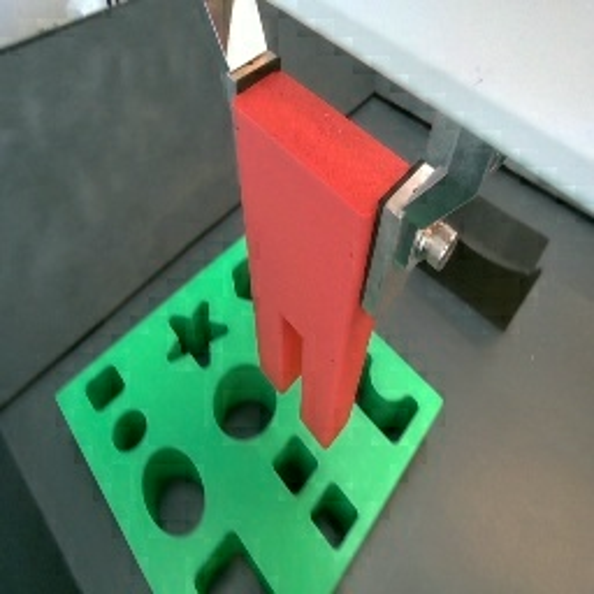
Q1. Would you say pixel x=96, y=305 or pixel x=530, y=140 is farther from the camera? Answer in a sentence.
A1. The farther one is pixel x=96, y=305.

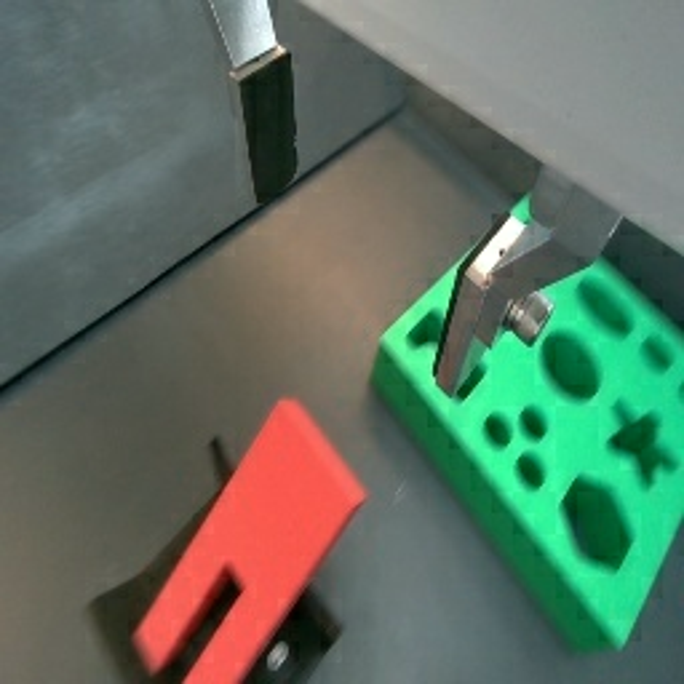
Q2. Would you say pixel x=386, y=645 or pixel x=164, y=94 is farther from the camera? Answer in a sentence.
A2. The farther one is pixel x=164, y=94.

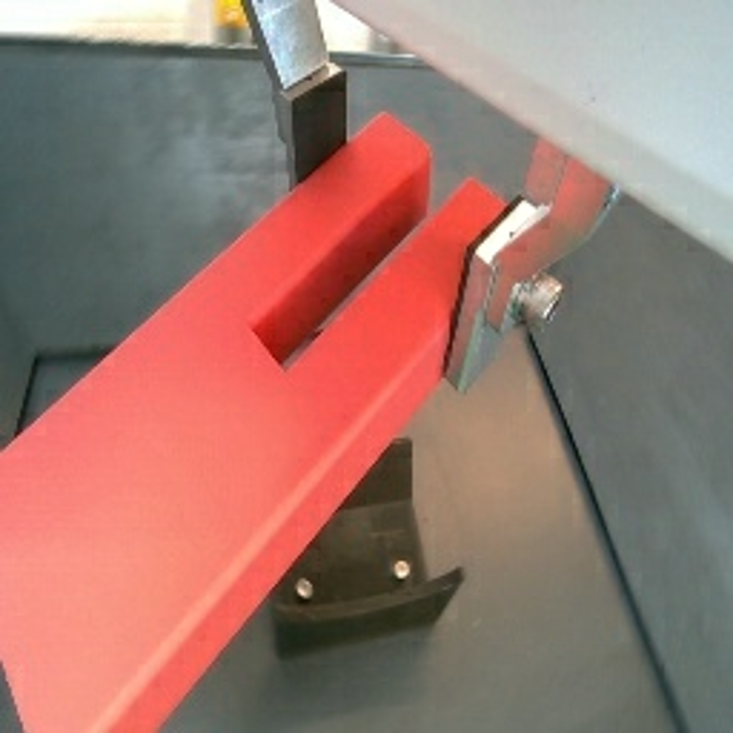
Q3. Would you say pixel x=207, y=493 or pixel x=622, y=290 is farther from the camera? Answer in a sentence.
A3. The farther one is pixel x=622, y=290.

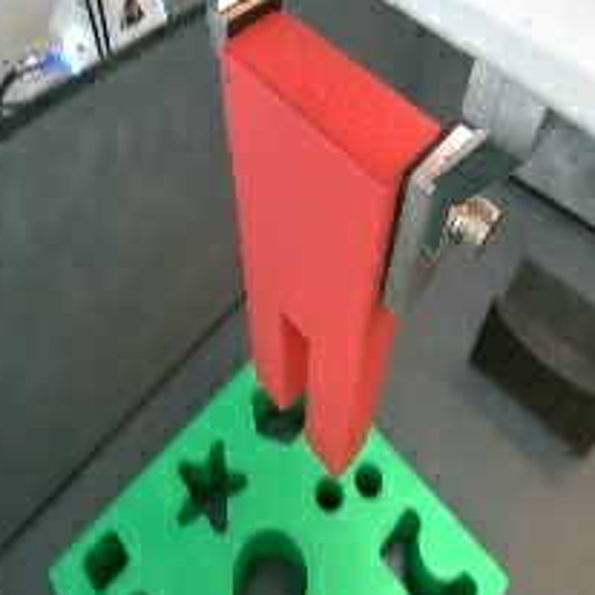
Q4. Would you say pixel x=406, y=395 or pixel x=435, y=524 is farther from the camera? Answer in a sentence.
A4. The farther one is pixel x=406, y=395.

